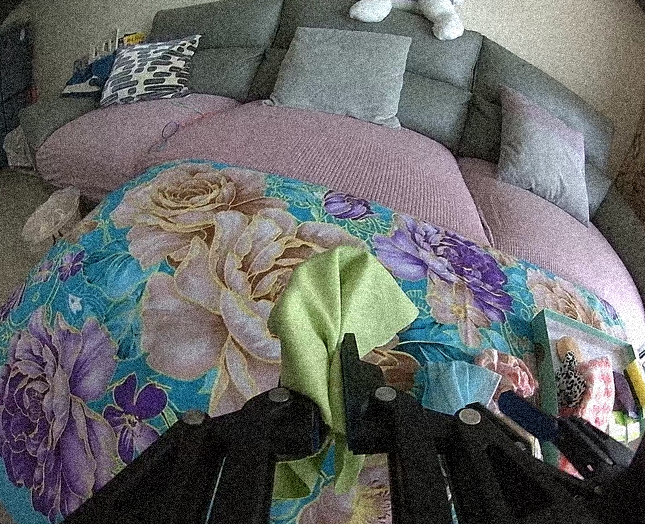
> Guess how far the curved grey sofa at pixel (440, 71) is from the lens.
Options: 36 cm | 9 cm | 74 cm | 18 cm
74 cm
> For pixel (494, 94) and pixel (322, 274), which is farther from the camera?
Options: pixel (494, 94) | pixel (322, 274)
pixel (494, 94)
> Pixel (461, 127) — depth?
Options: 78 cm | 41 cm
78 cm
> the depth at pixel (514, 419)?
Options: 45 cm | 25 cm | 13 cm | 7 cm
13 cm
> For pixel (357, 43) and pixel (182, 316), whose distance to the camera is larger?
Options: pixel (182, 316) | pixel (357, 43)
pixel (357, 43)
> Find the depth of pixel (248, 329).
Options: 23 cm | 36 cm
23 cm
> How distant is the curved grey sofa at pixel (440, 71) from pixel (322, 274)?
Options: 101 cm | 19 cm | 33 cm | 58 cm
101 cm
